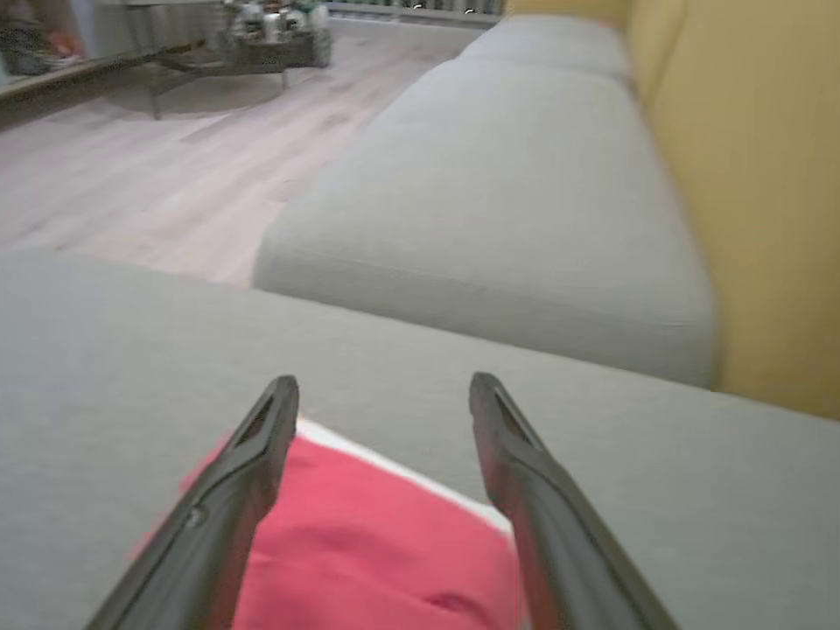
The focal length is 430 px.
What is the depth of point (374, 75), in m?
2.521
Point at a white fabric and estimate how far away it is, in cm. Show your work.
Position in the image: (551, 40)
Opposite edges: (484, 33), (626, 52)
Size in the image = sqrt((626 - 484)^2 + (52 - 33)^2) = 143 px
Physical size ≈ 50.9 cm
Distance from the camera = focal length * physical size / size in the image = 430 * 50.9 / 143 = 153.1 cm
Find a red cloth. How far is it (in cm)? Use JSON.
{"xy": [376, 556], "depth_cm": 16.0}
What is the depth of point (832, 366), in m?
0.387
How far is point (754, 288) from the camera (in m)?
0.458
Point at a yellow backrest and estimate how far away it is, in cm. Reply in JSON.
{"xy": [784, 84], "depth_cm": 50.0}
